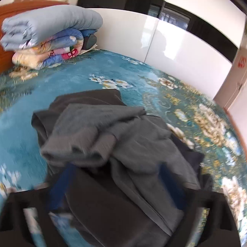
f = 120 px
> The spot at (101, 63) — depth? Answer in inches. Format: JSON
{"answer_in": 27.9}
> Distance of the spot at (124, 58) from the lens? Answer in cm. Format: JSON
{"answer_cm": 95.7}
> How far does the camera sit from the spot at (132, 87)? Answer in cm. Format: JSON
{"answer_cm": 54.2}
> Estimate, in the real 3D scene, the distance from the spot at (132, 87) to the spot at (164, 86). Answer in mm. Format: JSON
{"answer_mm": 273}
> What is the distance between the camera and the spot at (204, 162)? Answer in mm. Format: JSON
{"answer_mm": 324}
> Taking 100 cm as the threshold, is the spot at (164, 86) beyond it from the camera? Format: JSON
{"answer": false}
